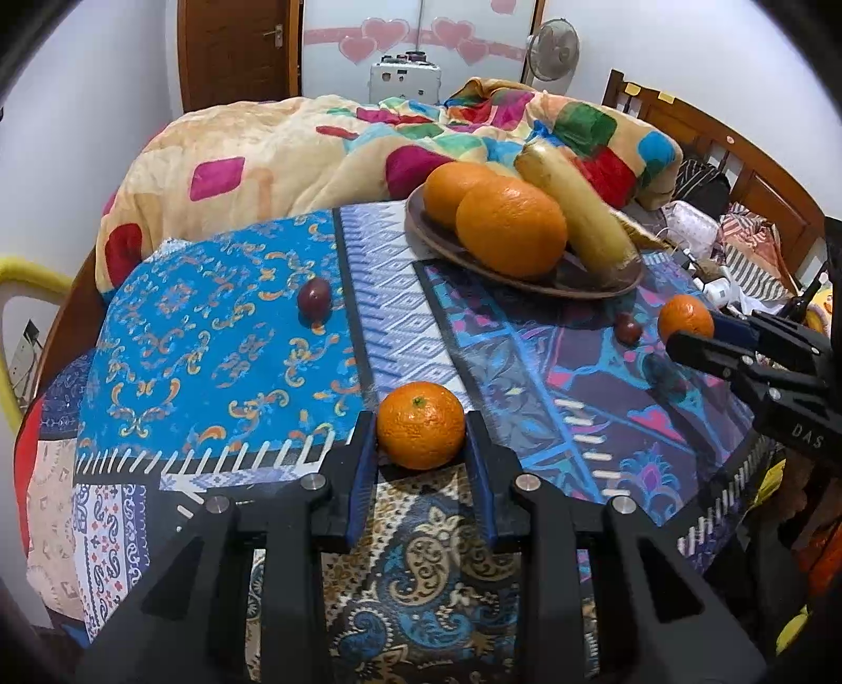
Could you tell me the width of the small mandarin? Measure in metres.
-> 0.032 m
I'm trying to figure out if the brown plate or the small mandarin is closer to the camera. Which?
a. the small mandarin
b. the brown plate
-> a. the small mandarin
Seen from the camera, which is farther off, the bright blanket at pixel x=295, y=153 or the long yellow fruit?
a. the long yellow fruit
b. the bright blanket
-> b. the bright blanket
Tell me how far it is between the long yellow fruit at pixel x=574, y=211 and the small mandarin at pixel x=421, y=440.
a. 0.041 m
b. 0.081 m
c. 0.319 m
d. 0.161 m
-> d. 0.161 m
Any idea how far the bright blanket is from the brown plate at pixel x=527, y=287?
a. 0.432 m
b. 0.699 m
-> a. 0.432 m
